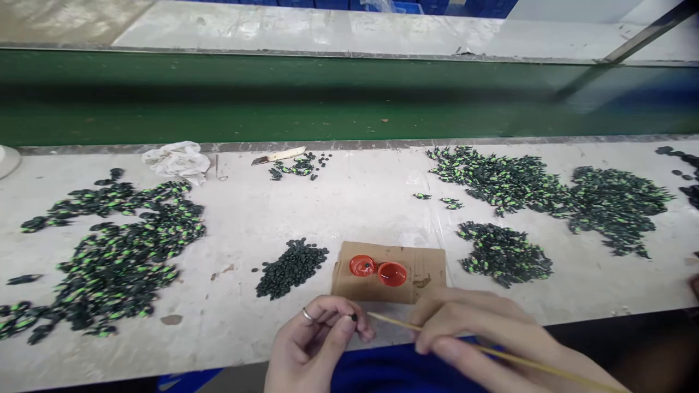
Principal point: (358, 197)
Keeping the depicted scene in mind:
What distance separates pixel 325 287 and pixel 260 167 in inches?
11.31

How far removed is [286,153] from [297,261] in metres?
0.251

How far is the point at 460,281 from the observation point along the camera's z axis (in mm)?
255

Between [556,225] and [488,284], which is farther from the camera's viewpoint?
[556,225]

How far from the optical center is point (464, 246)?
0.913 feet

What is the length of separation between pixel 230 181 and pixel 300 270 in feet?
0.770

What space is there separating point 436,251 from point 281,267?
235 mm

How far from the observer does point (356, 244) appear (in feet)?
0.884

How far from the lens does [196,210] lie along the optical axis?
0.273 m

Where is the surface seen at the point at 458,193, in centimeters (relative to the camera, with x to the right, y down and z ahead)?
(18.8, -0.9, 32.0)

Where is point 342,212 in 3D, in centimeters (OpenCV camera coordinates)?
(-2.9, 3.6, 29.2)

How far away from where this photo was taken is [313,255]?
0.255 meters

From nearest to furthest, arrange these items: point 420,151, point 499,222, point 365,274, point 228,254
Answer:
point 365,274
point 228,254
point 499,222
point 420,151

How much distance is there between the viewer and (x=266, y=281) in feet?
0.779

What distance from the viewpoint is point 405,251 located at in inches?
10.48

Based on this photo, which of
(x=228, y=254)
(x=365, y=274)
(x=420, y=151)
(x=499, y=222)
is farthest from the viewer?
(x=420, y=151)

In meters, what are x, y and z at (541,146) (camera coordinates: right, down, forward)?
(0.414, -0.148, 0.382)

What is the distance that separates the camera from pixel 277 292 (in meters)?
0.235

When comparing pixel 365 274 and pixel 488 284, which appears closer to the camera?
pixel 365 274

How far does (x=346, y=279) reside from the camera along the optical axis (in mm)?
245

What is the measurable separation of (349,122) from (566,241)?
513 millimetres

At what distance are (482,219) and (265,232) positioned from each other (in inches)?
14.56
